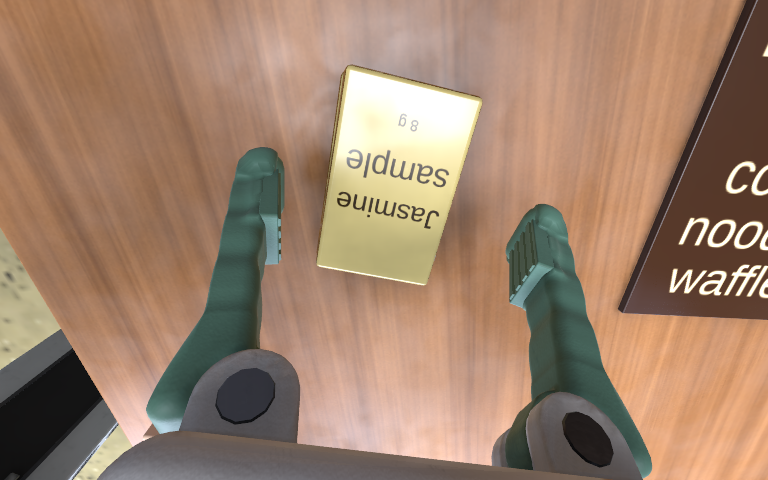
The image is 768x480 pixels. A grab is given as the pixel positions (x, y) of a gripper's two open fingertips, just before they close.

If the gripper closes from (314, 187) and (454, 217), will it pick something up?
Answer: Yes

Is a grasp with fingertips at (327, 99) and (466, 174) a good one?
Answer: Yes

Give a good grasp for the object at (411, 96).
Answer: [[315, 166], [462, 198]]

